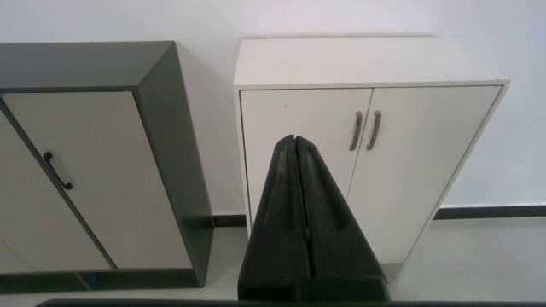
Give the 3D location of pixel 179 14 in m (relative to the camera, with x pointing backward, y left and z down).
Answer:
(-0.672, 0.217, -0.344)

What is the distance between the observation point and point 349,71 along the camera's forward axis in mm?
543

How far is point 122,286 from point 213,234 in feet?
1.171

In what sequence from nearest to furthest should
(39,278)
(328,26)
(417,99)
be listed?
(417,99)
(328,26)
(39,278)

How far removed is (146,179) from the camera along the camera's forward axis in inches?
25.06

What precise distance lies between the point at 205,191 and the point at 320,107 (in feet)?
2.056

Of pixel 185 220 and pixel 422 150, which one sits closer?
pixel 422 150

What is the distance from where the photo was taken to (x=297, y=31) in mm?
705

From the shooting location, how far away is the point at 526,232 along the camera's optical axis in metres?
1.141

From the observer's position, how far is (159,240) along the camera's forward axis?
78.7 cm

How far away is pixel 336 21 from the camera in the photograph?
69.6 cm

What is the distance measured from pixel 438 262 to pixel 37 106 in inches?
50.50

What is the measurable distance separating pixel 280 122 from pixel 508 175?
105.9 centimetres

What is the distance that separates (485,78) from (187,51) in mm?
660

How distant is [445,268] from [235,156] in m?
0.876

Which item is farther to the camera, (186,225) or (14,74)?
(186,225)

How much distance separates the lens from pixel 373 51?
0.616 metres

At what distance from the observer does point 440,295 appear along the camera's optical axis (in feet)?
3.137

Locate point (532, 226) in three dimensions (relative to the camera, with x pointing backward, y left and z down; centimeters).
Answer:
(-116.0, -108.4, 28.2)

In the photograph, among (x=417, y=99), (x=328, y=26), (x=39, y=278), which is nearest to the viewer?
(x=417, y=99)

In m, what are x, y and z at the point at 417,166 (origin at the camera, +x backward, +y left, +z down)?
(-0.631, -0.329, 0.019)

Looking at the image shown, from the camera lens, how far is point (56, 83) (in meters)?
0.510

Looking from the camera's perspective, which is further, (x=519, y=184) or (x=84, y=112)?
(x=519, y=184)
